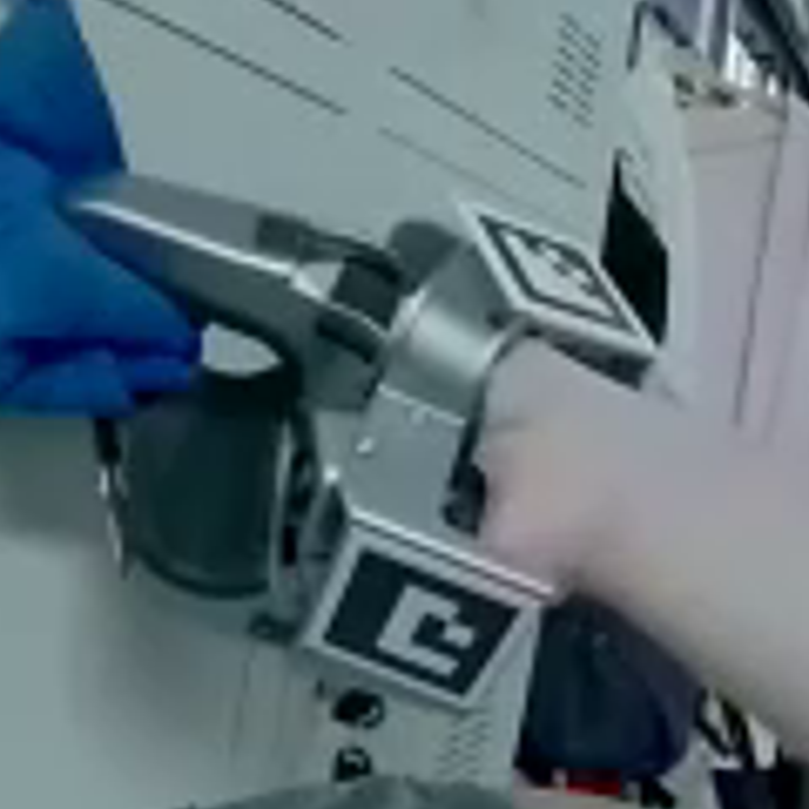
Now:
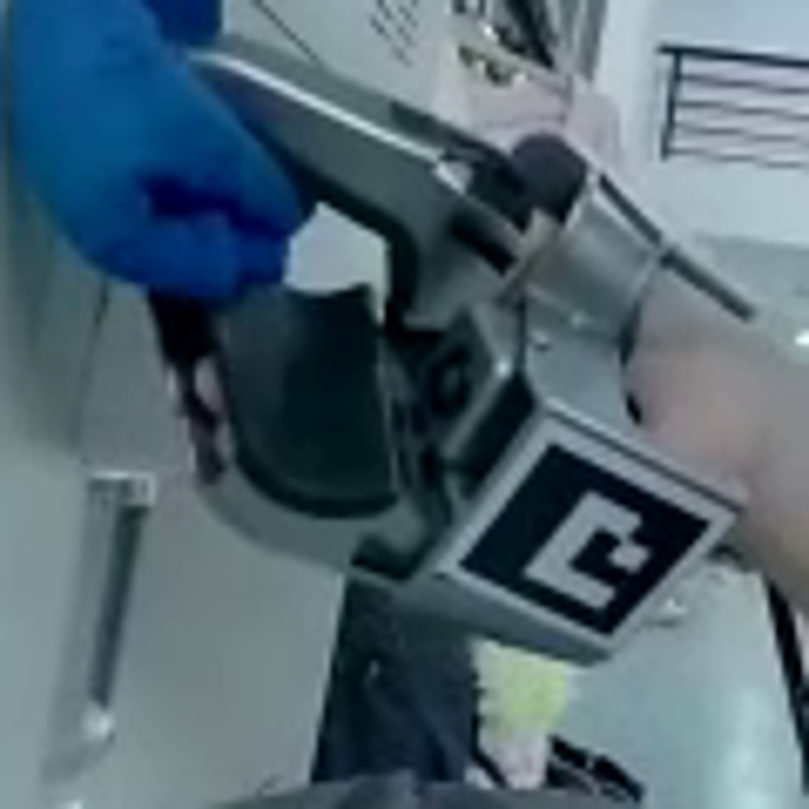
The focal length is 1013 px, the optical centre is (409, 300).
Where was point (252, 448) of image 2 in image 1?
moved
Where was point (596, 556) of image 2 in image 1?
moved
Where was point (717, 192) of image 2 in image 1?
out of view
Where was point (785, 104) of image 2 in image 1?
out of view
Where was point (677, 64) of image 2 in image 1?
out of view
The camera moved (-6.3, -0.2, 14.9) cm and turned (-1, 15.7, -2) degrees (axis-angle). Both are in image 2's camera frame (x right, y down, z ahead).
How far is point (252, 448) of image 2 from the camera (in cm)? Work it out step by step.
Same point in image 1: it moved, so can't triangulate
Depth ≈ 24.0 cm
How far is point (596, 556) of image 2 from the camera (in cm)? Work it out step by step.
Same point in image 1: it moved, so can't triangulate
Depth ≈ 22.7 cm
